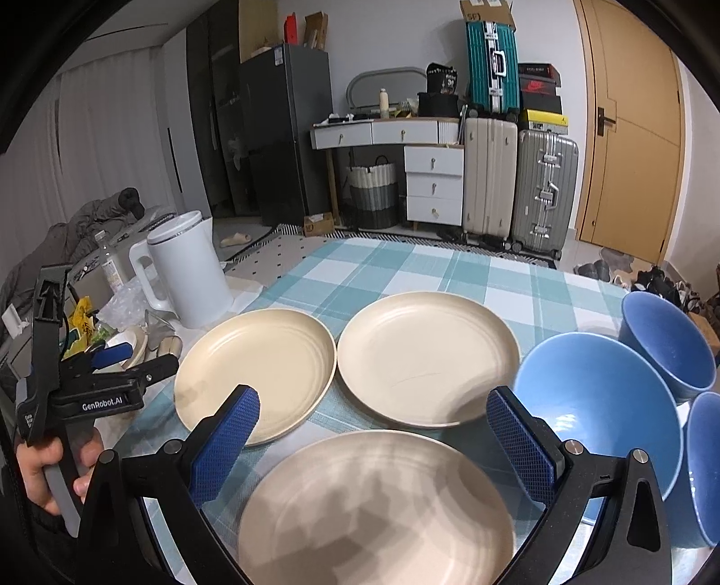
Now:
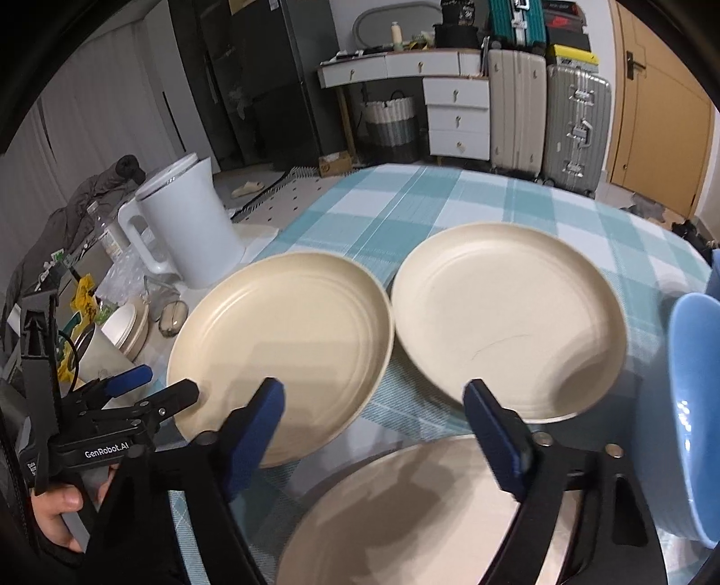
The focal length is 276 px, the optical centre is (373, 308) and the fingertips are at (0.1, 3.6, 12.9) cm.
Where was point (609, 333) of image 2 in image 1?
[508, 371]
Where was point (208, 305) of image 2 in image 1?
[203, 344]
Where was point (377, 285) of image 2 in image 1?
[330, 337]
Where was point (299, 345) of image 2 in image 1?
[273, 374]
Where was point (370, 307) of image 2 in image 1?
[324, 351]
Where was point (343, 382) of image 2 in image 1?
[300, 400]
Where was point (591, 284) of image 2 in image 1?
[500, 336]
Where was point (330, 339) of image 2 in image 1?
[295, 371]
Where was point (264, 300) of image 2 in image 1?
[248, 342]
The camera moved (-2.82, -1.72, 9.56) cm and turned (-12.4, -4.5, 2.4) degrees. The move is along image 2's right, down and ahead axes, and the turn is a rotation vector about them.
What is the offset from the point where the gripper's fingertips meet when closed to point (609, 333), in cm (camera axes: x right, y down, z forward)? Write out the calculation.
In image 1: (508, 371)
Lens distortion: too large to triangulate
Depth by eye ≈ 17.0 cm
Right of the camera ≈ 20.1 cm
Down from the camera ≈ 2.1 cm
Offset = (right, down, depth) - fingertips = (20.1, 2.1, 17.0) - (0.1, 3.6, 12.9) = (20.0, -1.5, 4.1) cm
Would closing now pinch that exact spot? no
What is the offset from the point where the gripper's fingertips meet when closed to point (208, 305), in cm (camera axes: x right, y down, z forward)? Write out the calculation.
In image 1: (203, 344)
Lens distortion: too large to triangulate
Depth by eye ≈ 23.2 cm
Right of the camera ≈ -16.0 cm
Down from the camera ≈ -0.3 cm
Offset = (right, down, depth) - fingertips = (-16.0, -0.3, 23.2) - (0.1, 3.6, 12.9) = (-16.1, -3.9, 10.3) cm
Would closing now pinch that exact spot? no
